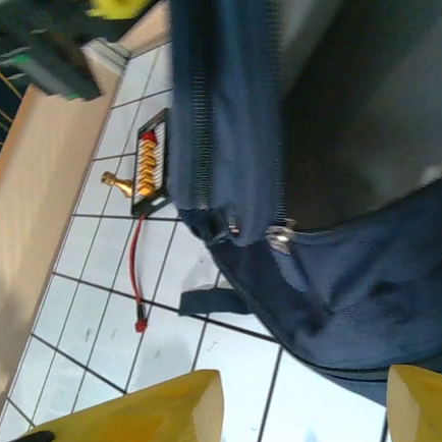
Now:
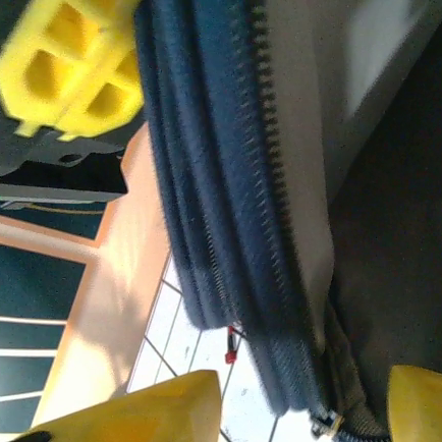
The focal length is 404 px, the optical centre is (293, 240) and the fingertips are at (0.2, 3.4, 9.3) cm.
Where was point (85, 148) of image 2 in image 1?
[98, 29]
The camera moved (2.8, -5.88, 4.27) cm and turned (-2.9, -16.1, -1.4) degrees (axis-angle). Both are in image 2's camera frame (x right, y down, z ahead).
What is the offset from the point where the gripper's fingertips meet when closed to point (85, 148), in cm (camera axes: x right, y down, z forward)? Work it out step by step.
Same point in image 1: (98, 29)
Lens distortion: small
Corrected for the turn = (98, 29) rotated by (2.9, 16.1, 1.4) degrees = (226, 19)
Shift in x = 226 − 85 = 141 px
Pixels from centre = 226 − 293 = -67 px
Depth = (focal length × move right − pixels from centre × move ahead) ÷ shift = (404 × 2.8 − (-67) × 4.27) ÷ 141 = (1131.2 − (-286.09)) ÷ 141 = 1417.29 ÷ 141 = 10.1 cm
Right of the camera = (x − centre x) × depth ÷ focal length = (85 − 293) × 10.1 ÷ 404 = -5.2 cm
Down from the camera = (y − centre y) × depth ÷ focal length = (148 − 240) × 10.1 ÷ 404 = -2.3 cm
From the fingertips = (right, down, depth) − fingertips = (-5.2, -2.3, 10.1) − (0.2, 3.4, 9.3) = (-5.4, -5.7, 0.8) cm
Between the fingers? no
